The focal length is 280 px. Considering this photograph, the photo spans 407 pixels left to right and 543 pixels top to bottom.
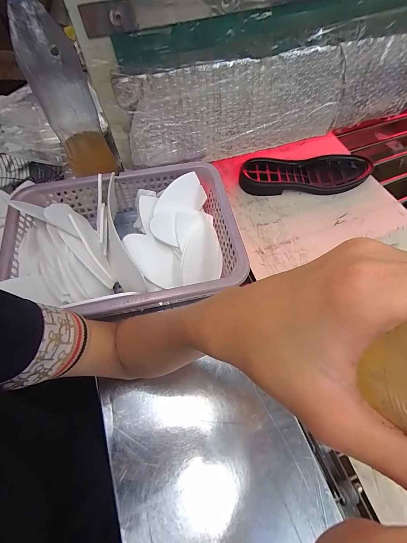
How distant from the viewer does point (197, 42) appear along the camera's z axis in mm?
359

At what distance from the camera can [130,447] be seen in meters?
0.34

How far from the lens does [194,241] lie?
44.3 centimetres

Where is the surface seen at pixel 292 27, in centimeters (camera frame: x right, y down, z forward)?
(12.2, -33.2, 37.0)

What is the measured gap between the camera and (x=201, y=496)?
12.63 inches

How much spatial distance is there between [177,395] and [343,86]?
1.774 ft

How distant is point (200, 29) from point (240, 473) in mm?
544

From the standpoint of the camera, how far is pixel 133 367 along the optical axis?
308 millimetres

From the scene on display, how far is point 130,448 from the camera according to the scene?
340 mm

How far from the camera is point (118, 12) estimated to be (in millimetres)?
320

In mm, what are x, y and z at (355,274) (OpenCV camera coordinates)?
(57, 1, 102)

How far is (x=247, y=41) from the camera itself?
0.37 m

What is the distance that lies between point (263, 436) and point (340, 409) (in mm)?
273

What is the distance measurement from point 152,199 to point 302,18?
12.82 inches

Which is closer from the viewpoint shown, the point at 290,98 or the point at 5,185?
the point at 290,98

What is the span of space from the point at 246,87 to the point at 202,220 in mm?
208

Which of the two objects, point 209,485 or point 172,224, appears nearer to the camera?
point 209,485

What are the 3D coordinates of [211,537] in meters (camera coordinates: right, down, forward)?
(0.009, 0.282, 0.302)

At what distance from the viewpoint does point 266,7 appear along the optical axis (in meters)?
0.35

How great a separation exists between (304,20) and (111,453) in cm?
60.4

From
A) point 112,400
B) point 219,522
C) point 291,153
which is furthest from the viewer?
point 291,153

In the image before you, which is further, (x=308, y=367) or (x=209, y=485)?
(x=209, y=485)

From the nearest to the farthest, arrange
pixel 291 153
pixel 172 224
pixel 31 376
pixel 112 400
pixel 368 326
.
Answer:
1. pixel 368 326
2. pixel 31 376
3. pixel 112 400
4. pixel 172 224
5. pixel 291 153
